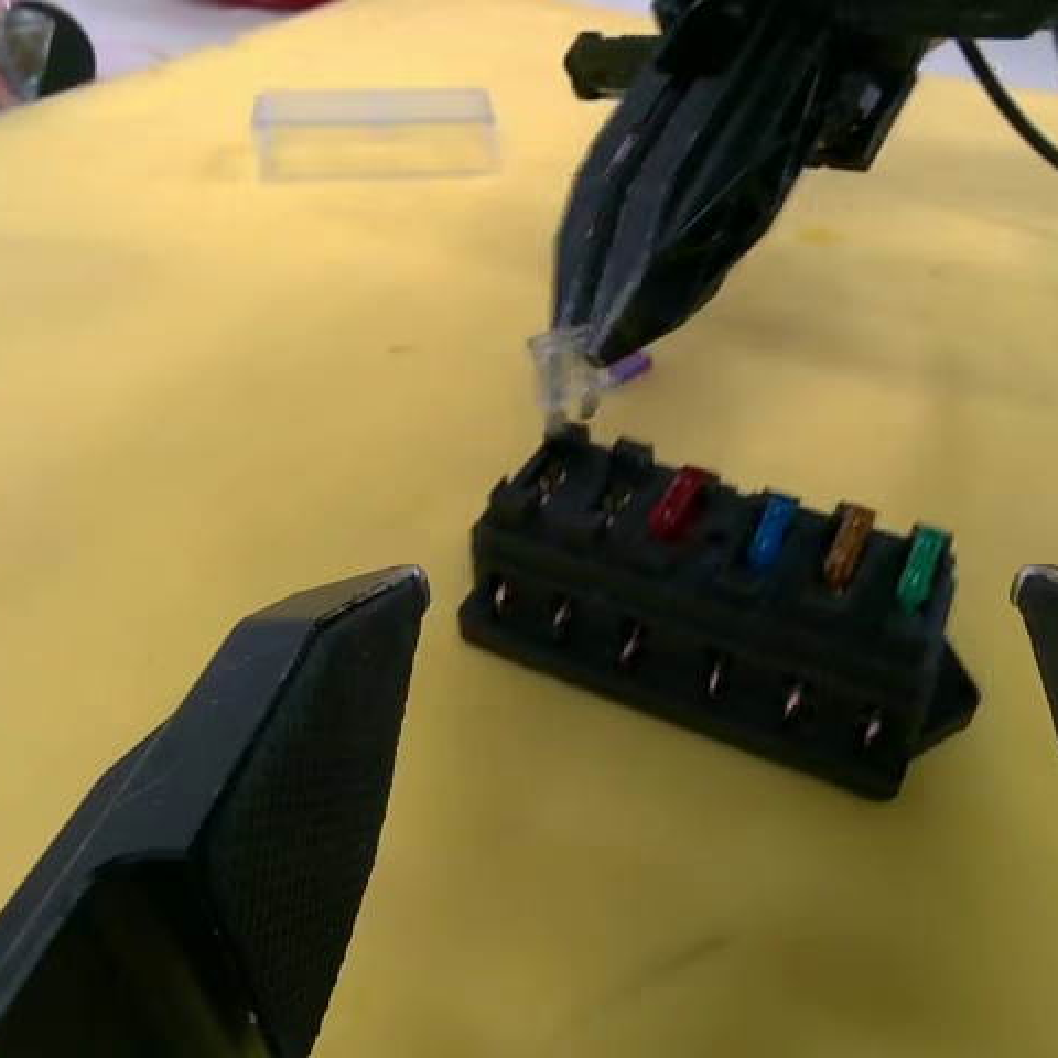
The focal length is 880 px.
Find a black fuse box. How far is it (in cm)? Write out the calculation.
Pixel: (620, 585)
Endpoints: (487, 505), (977, 693)
Size in the image = √((977 − 487)² + (693 − 505)²) = 525 px
Physical size ≈ 10.6 cm
Distance = focal length × physical size ÷ size in the image = 880 × 10.6 ÷ 525 = 17.8 cm
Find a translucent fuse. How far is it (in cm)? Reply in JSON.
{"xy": [840, 563], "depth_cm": 16.1}
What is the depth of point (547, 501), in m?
0.179
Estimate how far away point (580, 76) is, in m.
0.207
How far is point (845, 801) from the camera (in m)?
0.170
